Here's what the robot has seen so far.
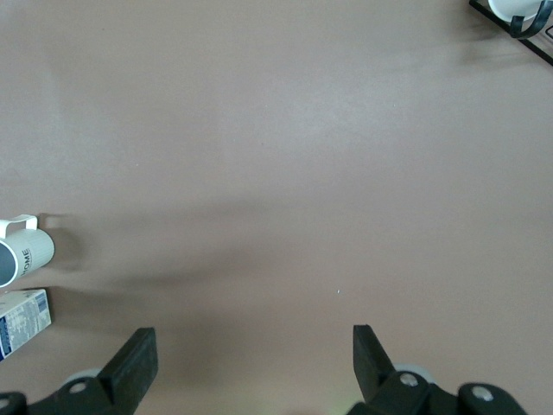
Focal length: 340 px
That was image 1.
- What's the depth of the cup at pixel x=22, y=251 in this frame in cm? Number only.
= 54
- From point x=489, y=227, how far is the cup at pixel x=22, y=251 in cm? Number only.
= 81
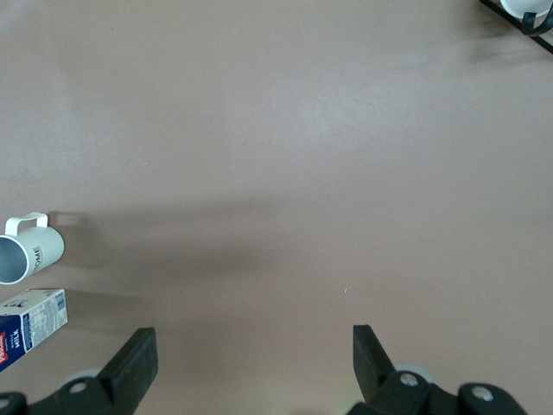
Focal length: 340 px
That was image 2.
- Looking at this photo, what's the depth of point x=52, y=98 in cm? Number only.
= 59
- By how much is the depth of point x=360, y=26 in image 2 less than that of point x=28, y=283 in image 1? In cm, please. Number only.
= 9
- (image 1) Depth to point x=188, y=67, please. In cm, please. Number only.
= 57
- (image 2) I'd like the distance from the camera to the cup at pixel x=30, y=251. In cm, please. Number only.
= 54
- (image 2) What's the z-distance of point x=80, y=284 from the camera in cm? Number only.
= 65
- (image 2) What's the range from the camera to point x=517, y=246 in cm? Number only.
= 61
